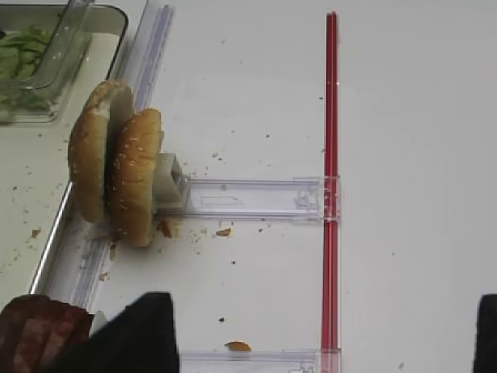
Tell me how much farther the gripper must advance to line up with the meat patties at (30, 341). Answer: about 13.0 centimetres
Which way should I jog the tool to line it up with the meat patties at (30, 341), left or right? Answer: left
In the wrist-mounted camera's picture, how far above or below the tool's aim does the meat patties at (30, 341) appear? Answer: down 10.1 centimetres
